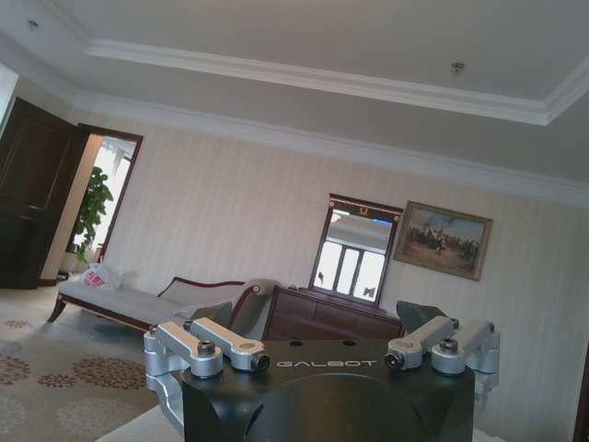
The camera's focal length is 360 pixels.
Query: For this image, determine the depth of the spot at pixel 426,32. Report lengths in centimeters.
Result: 216.1 centimeters
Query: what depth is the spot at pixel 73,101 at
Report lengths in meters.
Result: 4.212 meters
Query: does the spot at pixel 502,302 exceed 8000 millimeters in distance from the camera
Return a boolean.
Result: False
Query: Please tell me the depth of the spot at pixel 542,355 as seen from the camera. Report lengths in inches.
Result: 124.4 inches
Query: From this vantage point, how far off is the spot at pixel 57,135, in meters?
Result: 3.962 meters
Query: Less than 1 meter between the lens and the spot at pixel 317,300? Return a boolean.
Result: False
